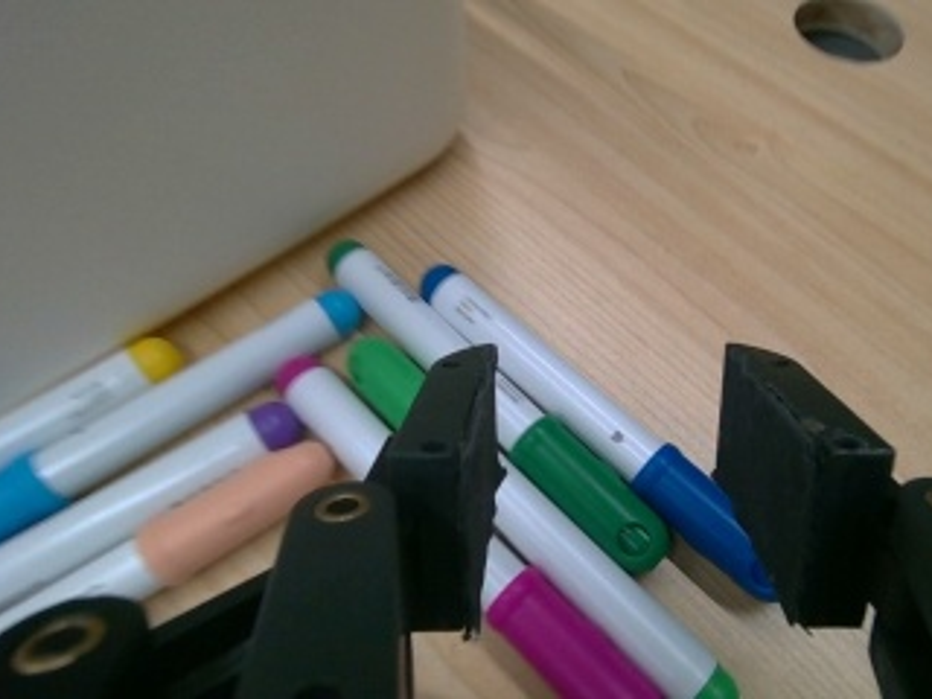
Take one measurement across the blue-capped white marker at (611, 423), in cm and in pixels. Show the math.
Physical size ≈ 1.3 cm
Opposite edges: (591, 445), (623, 411)
Size in pixels = sqrt((623 - 591)^2 + (445 - 411)^2) = 47 px
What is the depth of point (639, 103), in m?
0.254
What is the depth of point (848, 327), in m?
0.207
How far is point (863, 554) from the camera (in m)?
0.071
